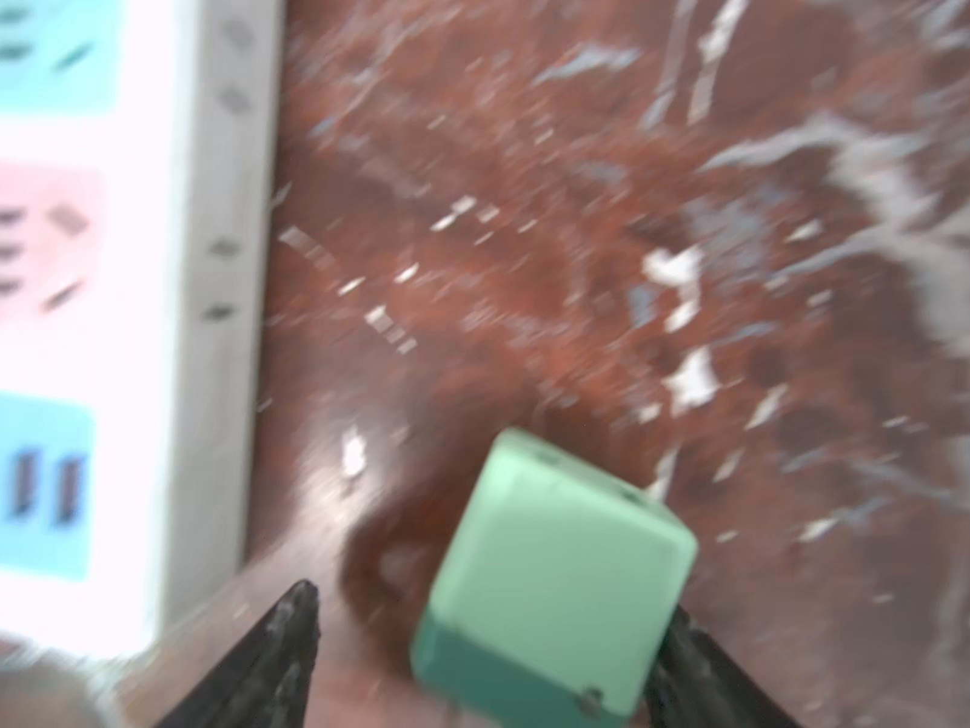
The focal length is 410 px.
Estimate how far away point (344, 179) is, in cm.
10.3
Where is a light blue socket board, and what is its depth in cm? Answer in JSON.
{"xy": [21, 435], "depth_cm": 8.2}
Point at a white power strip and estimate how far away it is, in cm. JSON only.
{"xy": [90, 114], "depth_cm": 7.8}
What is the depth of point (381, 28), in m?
0.101
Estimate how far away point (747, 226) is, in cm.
9.1
